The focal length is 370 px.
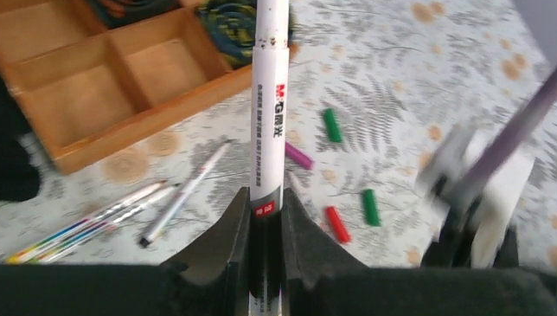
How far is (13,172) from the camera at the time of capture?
0.928 ft

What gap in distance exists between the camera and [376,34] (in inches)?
20.80

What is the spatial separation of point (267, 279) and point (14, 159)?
0.264 metres

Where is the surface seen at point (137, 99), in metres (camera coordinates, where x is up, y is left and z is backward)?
(0.056, 0.135, -0.349)

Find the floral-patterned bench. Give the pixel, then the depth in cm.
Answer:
[406, 55], 53.5 cm

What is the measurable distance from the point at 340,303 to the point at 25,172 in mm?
329

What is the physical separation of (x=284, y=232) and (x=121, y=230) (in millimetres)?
273

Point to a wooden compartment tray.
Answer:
[165,119]

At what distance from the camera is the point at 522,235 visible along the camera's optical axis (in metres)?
0.500

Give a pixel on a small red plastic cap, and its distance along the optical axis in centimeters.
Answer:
(336, 224), 39.5 centimeters

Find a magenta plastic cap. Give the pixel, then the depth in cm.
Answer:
[297,156], 40.6 cm

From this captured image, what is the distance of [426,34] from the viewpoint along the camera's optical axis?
56.8 cm

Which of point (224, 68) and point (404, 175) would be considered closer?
point (224, 68)

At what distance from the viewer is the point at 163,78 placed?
0.383 m

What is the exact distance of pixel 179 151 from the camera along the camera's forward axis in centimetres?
36.9

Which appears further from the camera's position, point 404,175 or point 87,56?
point 404,175

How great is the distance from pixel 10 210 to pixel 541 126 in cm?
71.1

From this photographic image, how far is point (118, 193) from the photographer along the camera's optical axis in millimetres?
336

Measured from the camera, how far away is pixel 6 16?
13.58 inches

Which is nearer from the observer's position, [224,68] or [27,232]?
[27,232]

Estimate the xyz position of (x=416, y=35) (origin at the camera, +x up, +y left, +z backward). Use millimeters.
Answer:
(185, -209, -558)
